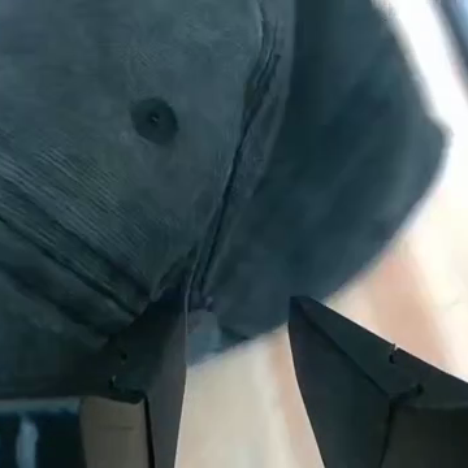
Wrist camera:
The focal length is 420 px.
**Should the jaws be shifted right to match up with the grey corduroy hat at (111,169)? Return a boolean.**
false

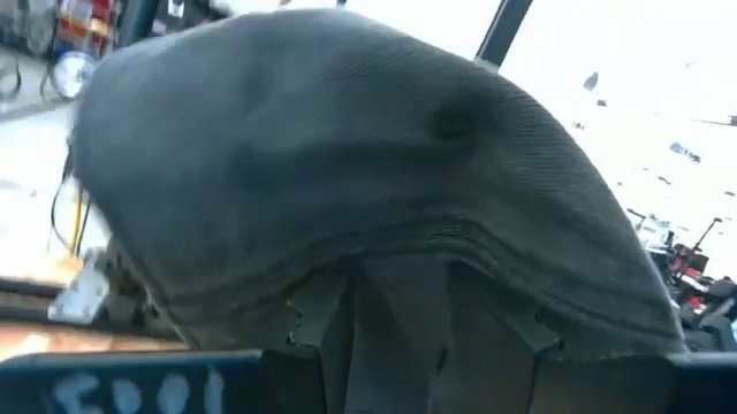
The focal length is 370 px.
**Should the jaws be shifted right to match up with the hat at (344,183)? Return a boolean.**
false

